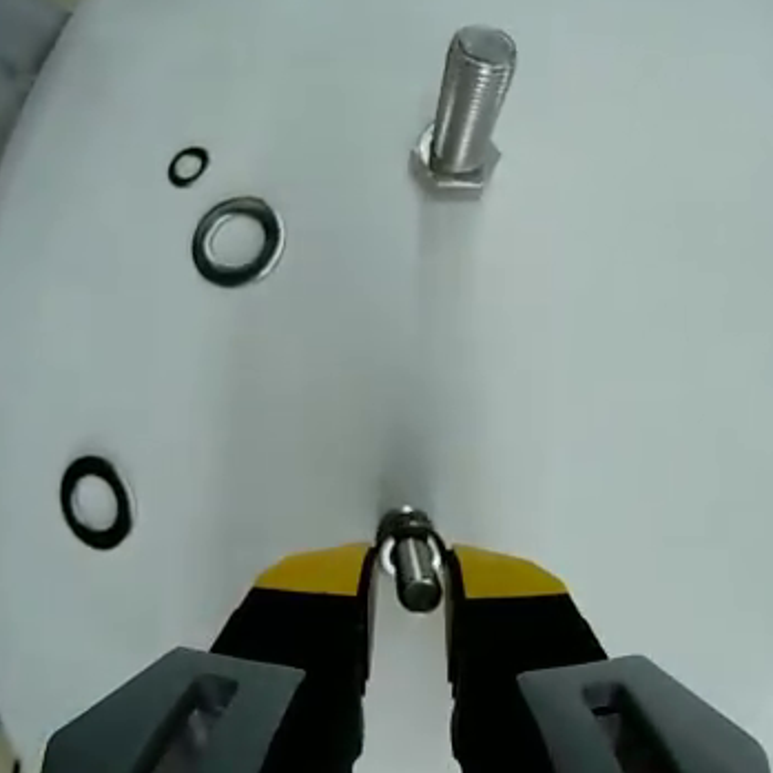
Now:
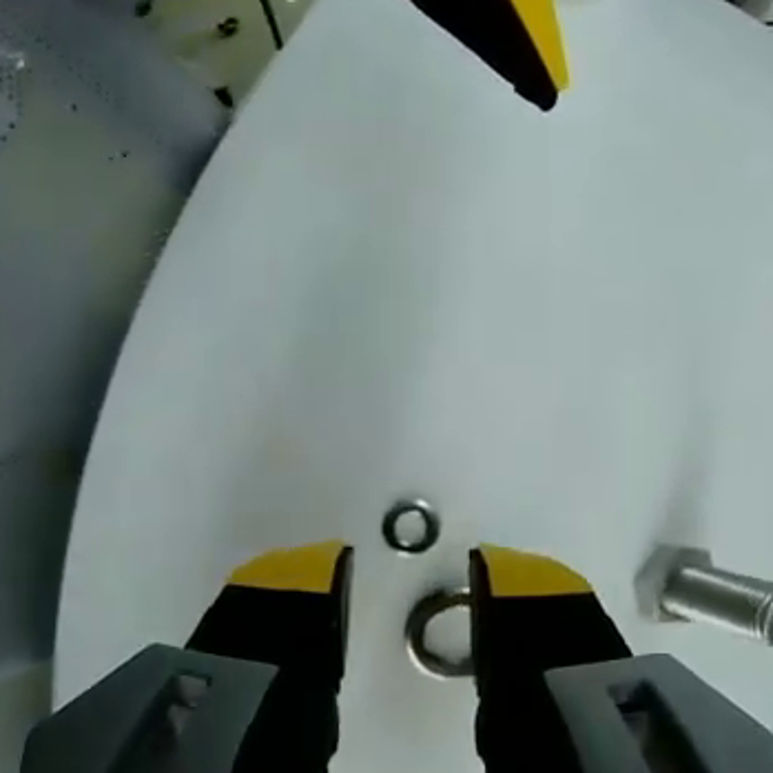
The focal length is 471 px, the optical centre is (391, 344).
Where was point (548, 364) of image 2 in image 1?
[287, 43]
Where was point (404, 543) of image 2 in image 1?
[186, 179]
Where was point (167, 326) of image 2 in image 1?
[29, 129]
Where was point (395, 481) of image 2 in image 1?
[176, 141]
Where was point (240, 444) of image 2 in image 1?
[73, 166]
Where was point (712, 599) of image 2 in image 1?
[443, 95]
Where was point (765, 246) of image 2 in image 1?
out of view
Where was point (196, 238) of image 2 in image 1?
[48, 77]
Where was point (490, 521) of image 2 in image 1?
[252, 143]
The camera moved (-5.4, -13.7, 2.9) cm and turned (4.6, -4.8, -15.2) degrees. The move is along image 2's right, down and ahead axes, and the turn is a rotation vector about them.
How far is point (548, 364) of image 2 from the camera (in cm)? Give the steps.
Match in image 1: (287, 43)
Lens distortion: too large to triangulate
Depth ≈ 16.6 cm
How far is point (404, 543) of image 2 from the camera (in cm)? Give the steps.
Match in image 1: (186, 179)
Lens distortion: too large to triangulate
Depth ≈ 15.0 cm
